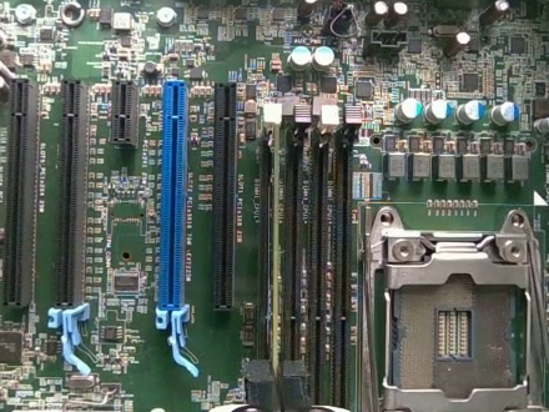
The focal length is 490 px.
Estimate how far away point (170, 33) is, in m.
0.207
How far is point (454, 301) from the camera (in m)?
0.203
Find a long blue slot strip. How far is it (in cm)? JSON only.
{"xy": [174, 207], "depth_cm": 19.8}
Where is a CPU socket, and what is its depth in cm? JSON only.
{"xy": [453, 326], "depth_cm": 20.3}
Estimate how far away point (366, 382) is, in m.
0.201
